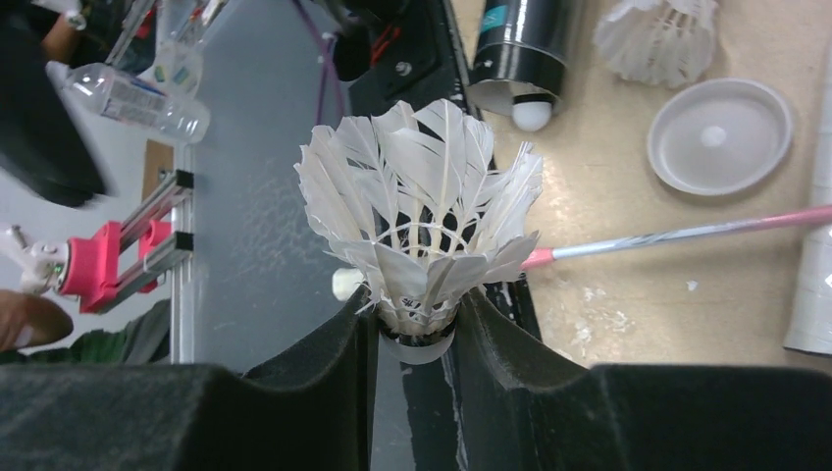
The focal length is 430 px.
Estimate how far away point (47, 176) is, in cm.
9.9
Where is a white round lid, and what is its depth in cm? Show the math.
Pixel: (720, 130)
Edges: (720, 78), (720, 194)
Size in the image = 194 - 78 = 116 px
Real size ~ 6.6 cm
Distance from the camera = focal length * real size / size in the image = 430 * 6.6 / 116 = 24.5 cm
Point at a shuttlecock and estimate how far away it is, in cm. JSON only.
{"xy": [653, 39], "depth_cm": 24.3}
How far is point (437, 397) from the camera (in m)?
0.329
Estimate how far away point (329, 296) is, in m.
0.429
